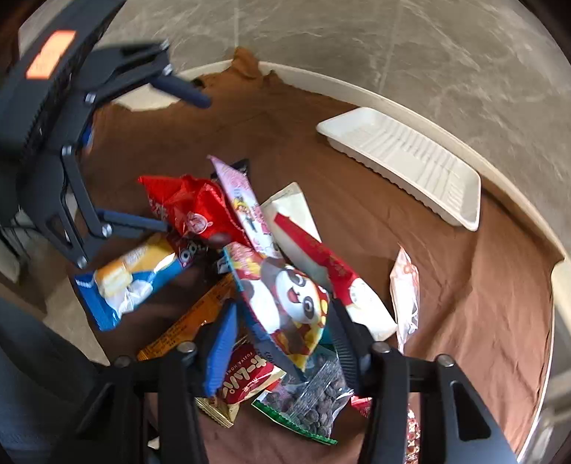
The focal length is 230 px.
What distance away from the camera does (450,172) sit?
29.8 cm

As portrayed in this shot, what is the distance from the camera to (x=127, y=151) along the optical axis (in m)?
0.31

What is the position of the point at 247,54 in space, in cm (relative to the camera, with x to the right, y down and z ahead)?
(-10.1, -48.5, 47.8)

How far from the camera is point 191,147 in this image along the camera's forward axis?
1.081 ft

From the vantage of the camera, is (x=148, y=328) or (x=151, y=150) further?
(x=151, y=150)

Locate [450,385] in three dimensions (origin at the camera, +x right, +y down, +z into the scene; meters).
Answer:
(0.054, 0.048, 0.046)

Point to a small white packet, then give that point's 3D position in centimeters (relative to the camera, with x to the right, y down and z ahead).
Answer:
(406, 297), at (11.3, 5.9, 18.5)

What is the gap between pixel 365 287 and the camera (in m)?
0.18

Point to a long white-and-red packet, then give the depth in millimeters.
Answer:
[319,256], 202 millimeters

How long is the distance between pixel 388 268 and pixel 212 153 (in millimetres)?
282

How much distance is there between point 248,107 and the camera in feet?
1.28

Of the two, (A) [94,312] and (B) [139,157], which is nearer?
(A) [94,312]

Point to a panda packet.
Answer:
(282,290)

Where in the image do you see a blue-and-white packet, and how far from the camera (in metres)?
(133, 282), 0.165 metres

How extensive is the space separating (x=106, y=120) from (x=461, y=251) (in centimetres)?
63.5

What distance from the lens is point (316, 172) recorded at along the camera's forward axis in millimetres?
281

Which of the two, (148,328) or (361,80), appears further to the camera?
(361,80)

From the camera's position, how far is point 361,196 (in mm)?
260

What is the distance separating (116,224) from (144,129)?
0.30 m

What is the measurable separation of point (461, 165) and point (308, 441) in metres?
0.45

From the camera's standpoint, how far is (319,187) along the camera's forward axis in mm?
268
